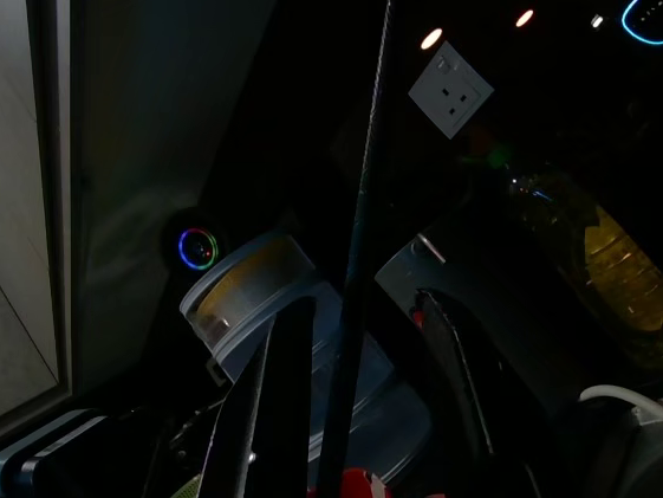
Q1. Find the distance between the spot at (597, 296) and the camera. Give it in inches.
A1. about 18.4in

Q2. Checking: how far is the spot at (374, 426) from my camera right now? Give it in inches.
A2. about 25.7in

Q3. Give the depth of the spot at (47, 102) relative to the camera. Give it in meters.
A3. about 0.543m

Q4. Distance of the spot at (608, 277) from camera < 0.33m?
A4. nope

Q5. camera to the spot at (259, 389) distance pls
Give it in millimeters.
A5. about 77mm

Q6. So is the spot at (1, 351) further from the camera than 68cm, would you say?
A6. yep

